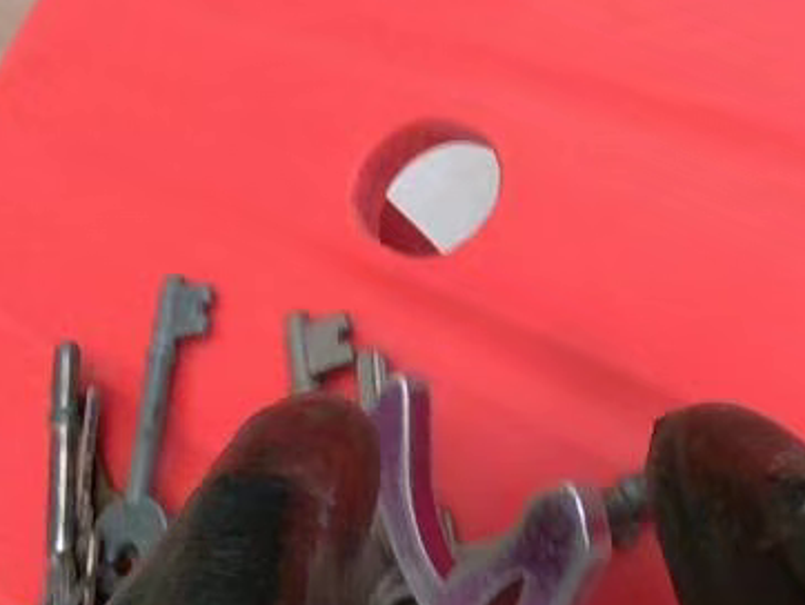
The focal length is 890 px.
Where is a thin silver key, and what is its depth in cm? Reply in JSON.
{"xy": [134, 523], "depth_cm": 16.5}
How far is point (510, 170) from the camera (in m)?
0.160
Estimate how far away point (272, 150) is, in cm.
18.8
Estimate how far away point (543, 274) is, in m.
0.149
